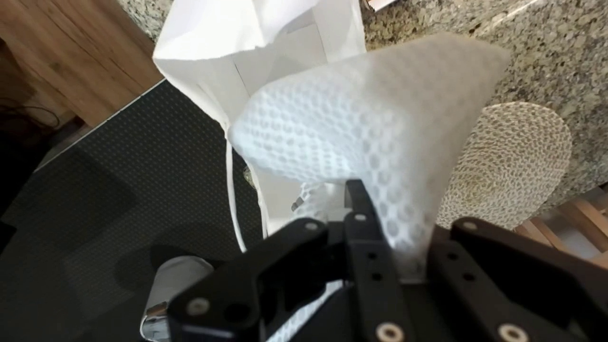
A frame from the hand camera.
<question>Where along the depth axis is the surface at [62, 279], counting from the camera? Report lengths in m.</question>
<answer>approximately 1.862 m</answer>
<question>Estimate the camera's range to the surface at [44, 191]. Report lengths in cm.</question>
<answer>approximately 155.0 cm</answer>
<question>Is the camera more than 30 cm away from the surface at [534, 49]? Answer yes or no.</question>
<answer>yes</answer>
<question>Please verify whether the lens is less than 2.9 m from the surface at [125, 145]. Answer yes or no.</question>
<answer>yes</answer>
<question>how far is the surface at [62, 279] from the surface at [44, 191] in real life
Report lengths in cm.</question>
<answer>approximately 59.6 cm</answer>
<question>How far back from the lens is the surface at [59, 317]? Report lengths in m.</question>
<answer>approximately 2.020 m</answer>
